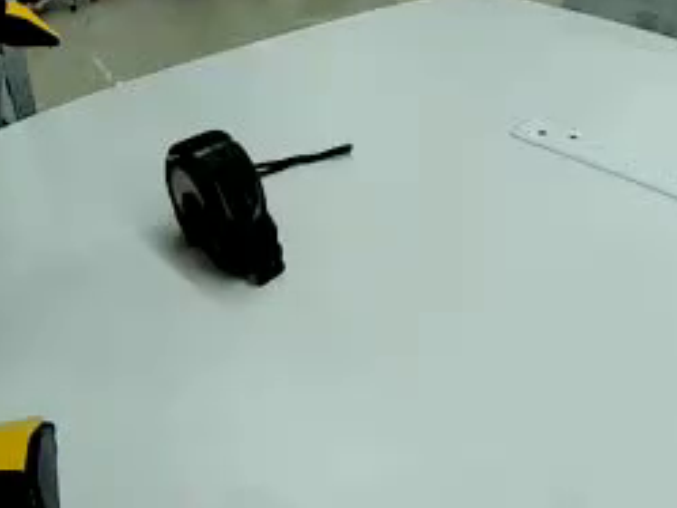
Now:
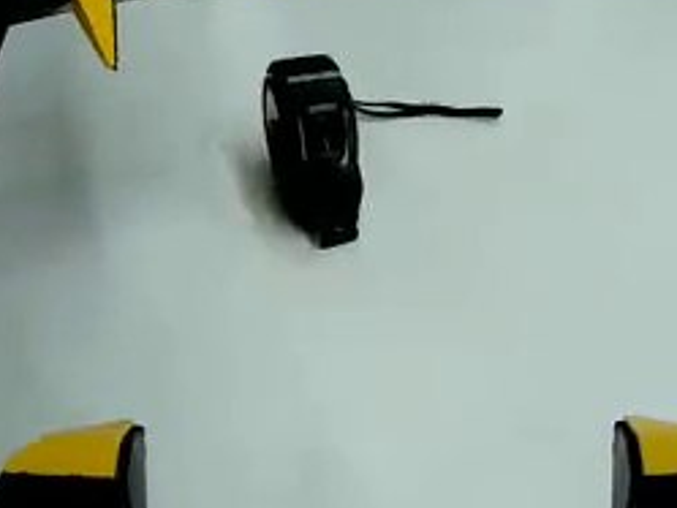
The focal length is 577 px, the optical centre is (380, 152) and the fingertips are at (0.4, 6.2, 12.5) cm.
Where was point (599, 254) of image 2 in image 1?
[474, 227]
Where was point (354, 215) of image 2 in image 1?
[279, 253]
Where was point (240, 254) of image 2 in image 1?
[185, 312]
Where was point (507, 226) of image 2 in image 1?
[394, 230]
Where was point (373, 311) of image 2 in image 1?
[312, 332]
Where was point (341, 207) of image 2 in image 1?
[267, 249]
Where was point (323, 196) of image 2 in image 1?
[249, 245]
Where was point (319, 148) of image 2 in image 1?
[242, 204]
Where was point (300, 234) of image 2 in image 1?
[236, 282]
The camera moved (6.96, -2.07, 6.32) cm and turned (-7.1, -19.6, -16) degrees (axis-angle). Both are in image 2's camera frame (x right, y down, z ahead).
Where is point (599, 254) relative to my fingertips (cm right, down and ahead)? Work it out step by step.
Same point in image 1: (474, 227)
Lens distortion: too large to triangulate
Depth by eye ≈ 34.1 cm
Right of the camera ≈ 13.8 cm
Down from the camera ≈ 6.4 cm
Offset = (right, down, depth) - fingertips = (13.8, 6.4, 34.1) - (0.4, 6.2, 12.5) = (13.4, 0.2, 21.6) cm
Between the fingers? no
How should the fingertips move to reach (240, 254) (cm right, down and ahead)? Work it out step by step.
Same point in image 1: (185, 312)
Lens distortion: significant, but it mostly cancels in the depth
Without the rotation = (185, 312) rotated by (7.1, 19.6, 16) degrees = (365, 202)
Disparity in x = 365 - 240 = 125 px
Pixels from centre = 365 - 380 = -15 px
Depth = (focal length · move right - pixels from centre · move ahead) / disparity = (577 · 6.96 - (-15) · 6.32) / 125 = (4015.92 - (-94.8)) / 125 = 4110.72 / 125 = 32.9 cm
Right of the camera ≈ -8.2 cm
Down from the camera ≈ 6.0 cm
Offset = (right, down, depth) - fingertips = (-8.2, 6.0, 32.9) - (0.4, 6.2, 12.5) = (-8.6, -0.2, 20.4) cm
Between the fingers? no
